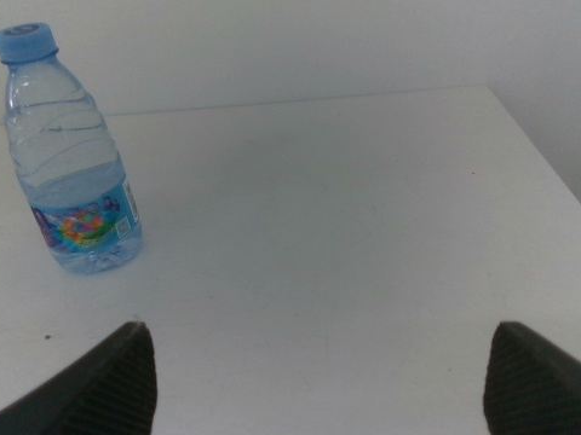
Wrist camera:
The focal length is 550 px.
Question: Which way does the bottle at (64, 152) travel if it's shoved inward, toward the photo's middle, right or left?
[A] right [B] left
Answer: [A]

Question: Would the bottle at (64, 152) have a bigger row number than the blue label at (82, 228) in an image array where row 0 is the top?
[A] yes [B] no
Answer: [B]

